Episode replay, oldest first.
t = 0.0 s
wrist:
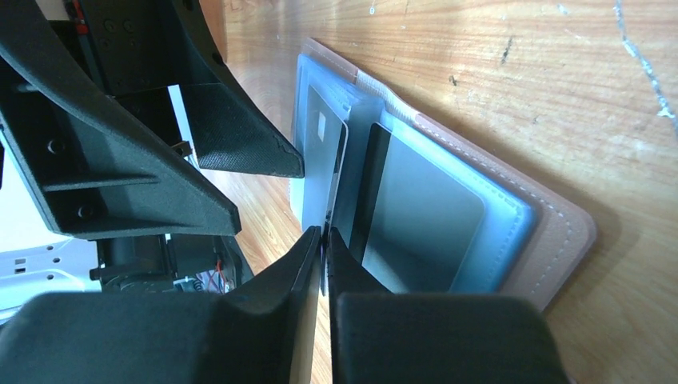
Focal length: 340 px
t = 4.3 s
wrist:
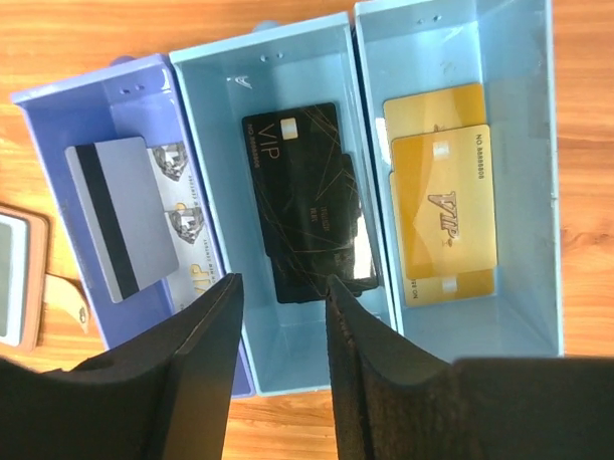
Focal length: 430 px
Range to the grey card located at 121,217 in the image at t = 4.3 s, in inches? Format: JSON {"value_in": 9.3}
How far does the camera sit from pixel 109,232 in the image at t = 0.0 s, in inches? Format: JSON {"value_in": 5.7}
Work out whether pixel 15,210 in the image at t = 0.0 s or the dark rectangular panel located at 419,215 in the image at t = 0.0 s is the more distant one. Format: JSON {"value": "pixel 15,210 in the image at t = 0.0 s"}
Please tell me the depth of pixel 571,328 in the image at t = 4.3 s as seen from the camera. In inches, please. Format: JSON {"value_in": 10.8}
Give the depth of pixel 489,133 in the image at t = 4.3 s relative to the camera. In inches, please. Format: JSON {"value_in": 9.6}
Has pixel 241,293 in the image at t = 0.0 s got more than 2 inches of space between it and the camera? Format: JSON {"value": true}
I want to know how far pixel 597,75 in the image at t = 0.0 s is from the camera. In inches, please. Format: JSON {"value_in": 2.8}
